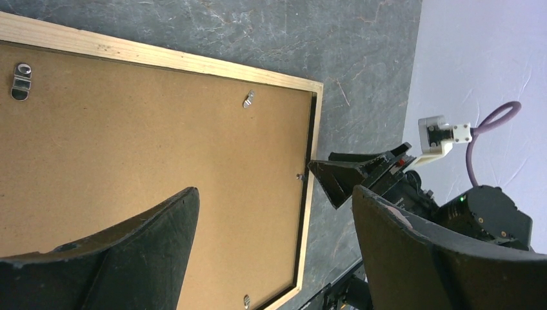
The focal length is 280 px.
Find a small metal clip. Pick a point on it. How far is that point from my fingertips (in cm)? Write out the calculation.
Where the fingertips would meet: at (274, 190), depth ~ 14.9 cm
Small metal clip: at (23, 71), depth ~ 17.3 cm
Ahead = object depth - fingertip depth = 17.3 - 14.9 = 2.4 cm
Right of the fingertips ~ -15.8 cm
Down from the fingertips ~ -7.2 cm
Distance = sqrt(ahead**2 + right**2 + down**2) = sqrt(2.4**2 + (-15.8)**2 + (-7.2)**2) = 17.5 cm
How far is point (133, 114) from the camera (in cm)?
22.8
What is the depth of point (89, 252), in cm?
6.5
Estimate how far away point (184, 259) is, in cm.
12.4
